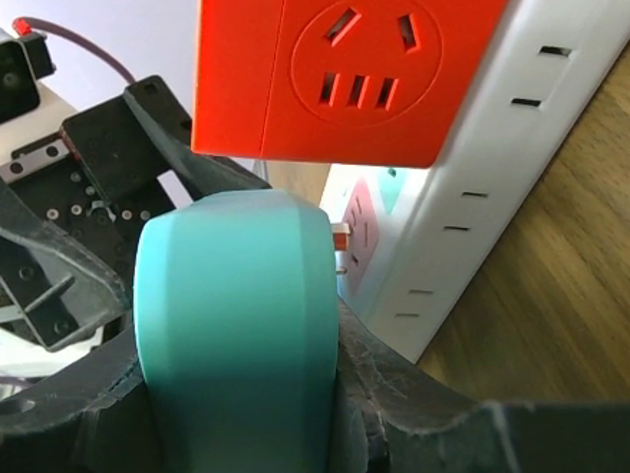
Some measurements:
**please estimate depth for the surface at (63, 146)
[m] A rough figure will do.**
0.29 m.

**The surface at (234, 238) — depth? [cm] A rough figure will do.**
9 cm.

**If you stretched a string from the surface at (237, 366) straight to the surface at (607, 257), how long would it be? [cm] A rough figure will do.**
9 cm.

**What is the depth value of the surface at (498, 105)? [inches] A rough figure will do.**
5 in.

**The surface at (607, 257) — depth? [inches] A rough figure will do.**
5 in.

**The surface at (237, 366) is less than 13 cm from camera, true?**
Yes.

